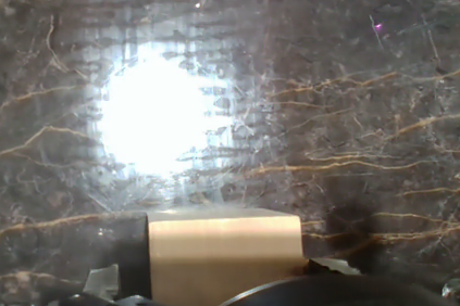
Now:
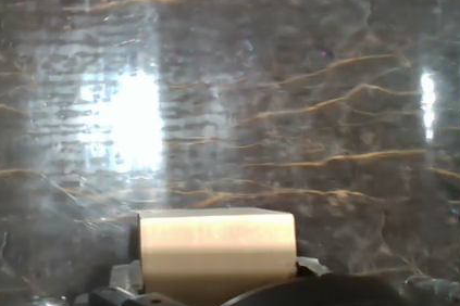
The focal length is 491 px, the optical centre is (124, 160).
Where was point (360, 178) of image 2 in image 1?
out of view
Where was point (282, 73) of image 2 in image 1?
[446, 62]
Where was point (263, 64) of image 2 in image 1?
[419, 51]
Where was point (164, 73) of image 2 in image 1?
[282, 72]
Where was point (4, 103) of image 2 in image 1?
[69, 126]
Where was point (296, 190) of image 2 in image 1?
out of view
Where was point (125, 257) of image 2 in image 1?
out of view
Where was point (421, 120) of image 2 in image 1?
out of view
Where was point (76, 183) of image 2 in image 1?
hidden
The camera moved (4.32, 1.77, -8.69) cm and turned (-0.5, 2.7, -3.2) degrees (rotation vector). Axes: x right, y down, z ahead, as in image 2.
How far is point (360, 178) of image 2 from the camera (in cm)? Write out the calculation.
In image 1: out of view, so can't triangulate
Depth by eye ≈ 33.9 cm
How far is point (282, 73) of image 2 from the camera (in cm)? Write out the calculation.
In image 1: (446, 62)
Lens distortion: small
Corrected for the turn = (446, 62) rotated by (0.5, -2.7, 3.2) degrees = (419, 77)
Shift in x = 419 - 282 = 137 px
Pixels from centre = 419 - 124 = 295 px
Depth = (focal length * move right - pixels from centre * move ahead) / shift = (491 * 4.32 - 295 * (-8.69)) / 137 = (2121.12 - (-2563.55)) / 137 = 4684.67 / 137 = 34.2 cm
